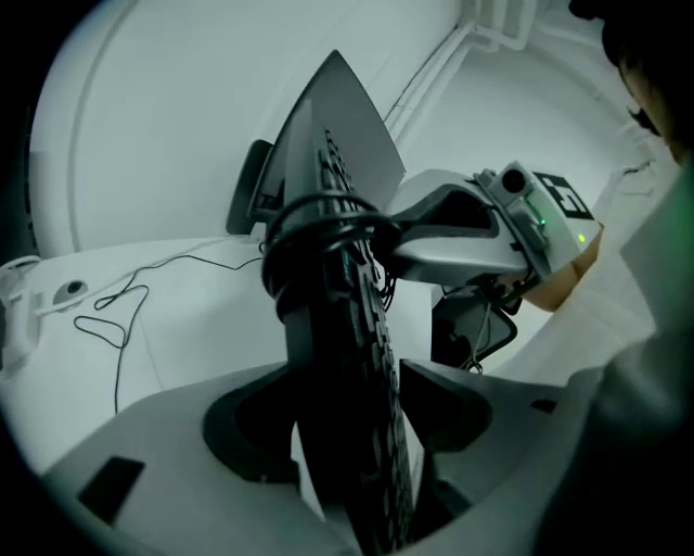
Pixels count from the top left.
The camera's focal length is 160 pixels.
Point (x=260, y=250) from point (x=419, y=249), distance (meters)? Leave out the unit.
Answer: 0.429
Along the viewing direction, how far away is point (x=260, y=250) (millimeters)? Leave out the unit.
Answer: 403
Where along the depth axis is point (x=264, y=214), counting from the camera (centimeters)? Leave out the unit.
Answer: 30.2
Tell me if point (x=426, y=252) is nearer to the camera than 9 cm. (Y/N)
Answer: Y
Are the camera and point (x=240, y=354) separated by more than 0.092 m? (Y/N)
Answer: Y
